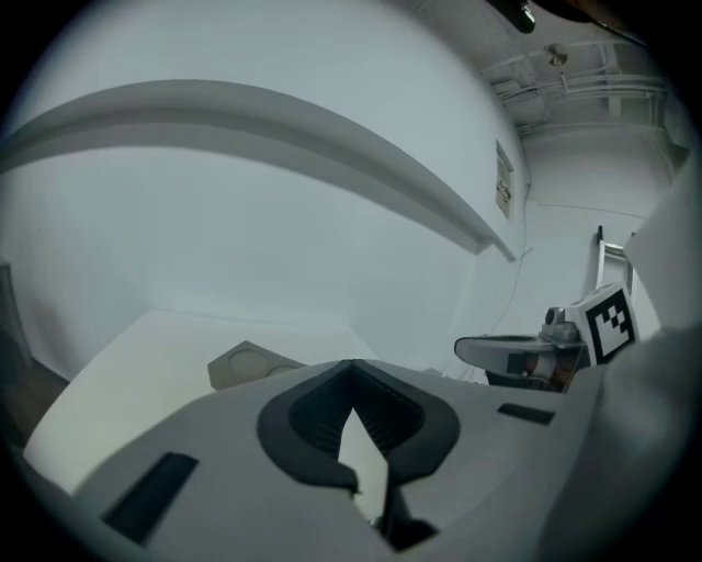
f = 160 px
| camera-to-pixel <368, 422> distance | 80 mm |
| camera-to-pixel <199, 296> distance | 449 mm |
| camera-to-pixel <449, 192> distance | 651 mm |
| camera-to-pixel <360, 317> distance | 751 mm |
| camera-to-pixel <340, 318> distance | 708 mm |
